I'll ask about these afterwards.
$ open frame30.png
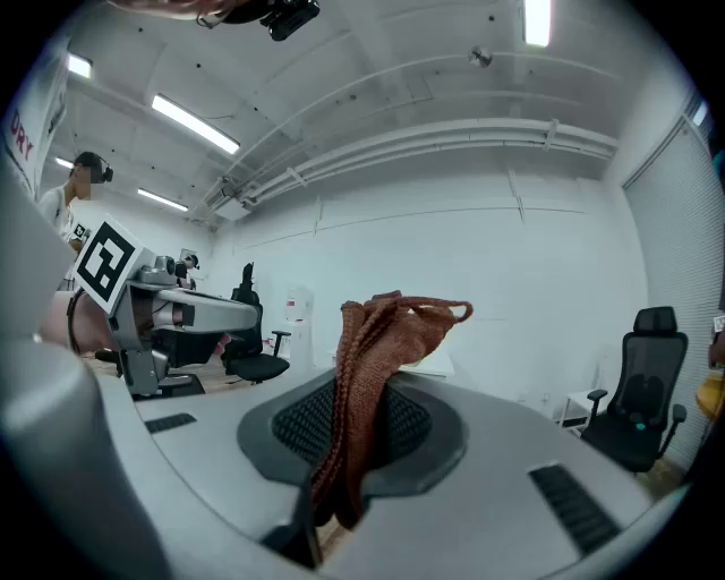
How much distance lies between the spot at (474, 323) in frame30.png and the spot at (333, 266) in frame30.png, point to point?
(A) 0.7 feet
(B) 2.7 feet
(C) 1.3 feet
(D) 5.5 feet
(D) 5.5 feet
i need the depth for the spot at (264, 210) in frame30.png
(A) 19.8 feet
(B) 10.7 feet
(B) 10.7 feet
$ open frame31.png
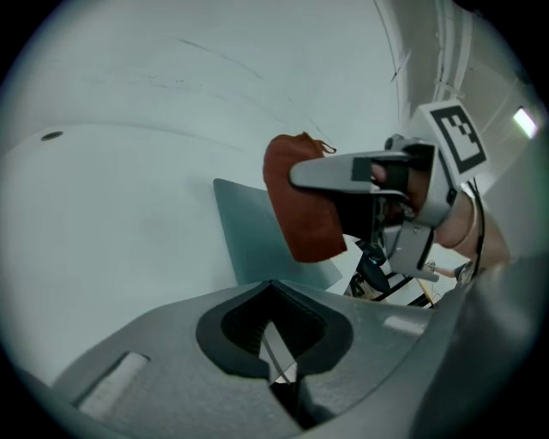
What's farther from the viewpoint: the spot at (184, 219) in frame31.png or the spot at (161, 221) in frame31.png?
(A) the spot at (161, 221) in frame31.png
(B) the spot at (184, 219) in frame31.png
(B) the spot at (184, 219) in frame31.png
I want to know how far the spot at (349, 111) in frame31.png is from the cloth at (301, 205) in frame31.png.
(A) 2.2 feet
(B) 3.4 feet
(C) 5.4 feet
(B) 3.4 feet
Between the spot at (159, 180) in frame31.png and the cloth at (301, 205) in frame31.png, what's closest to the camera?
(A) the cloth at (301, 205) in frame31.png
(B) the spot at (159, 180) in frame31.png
(A) the cloth at (301, 205) in frame31.png
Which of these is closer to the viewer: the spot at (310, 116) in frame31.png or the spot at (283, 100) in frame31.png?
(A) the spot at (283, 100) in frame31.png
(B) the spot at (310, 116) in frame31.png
(A) the spot at (283, 100) in frame31.png
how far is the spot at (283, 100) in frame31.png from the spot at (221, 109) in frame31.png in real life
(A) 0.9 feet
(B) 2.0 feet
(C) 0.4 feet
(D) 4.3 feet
(A) 0.9 feet
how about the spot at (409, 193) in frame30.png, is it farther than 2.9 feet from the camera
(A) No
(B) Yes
(B) Yes
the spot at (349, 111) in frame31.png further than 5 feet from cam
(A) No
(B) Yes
(A) No
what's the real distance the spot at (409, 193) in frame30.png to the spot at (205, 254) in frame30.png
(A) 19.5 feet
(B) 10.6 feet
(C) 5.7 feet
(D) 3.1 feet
(A) 19.5 feet
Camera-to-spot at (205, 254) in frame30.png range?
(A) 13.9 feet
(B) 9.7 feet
(A) 13.9 feet
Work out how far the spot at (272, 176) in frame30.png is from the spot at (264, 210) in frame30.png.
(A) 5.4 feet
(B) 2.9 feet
(B) 2.9 feet
